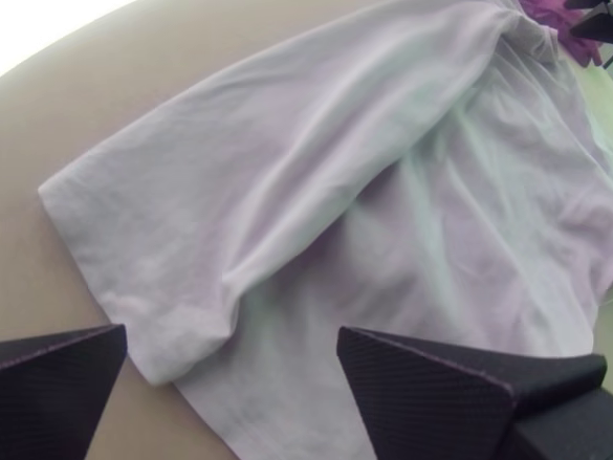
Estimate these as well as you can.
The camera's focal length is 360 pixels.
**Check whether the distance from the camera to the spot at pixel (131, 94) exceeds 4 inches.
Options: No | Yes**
Yes

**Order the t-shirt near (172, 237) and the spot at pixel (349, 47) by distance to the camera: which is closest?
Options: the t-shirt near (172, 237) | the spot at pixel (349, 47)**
the t-shirt near (172, 237)

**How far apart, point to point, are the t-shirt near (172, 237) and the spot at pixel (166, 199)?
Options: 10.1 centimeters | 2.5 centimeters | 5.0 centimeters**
2.5 centimeters

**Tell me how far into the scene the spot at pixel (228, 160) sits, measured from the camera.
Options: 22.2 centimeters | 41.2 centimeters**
22.2 centimeters

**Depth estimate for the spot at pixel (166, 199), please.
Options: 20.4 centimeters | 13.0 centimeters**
20.4 centimeters

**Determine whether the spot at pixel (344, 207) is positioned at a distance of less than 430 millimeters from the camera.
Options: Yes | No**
Yes

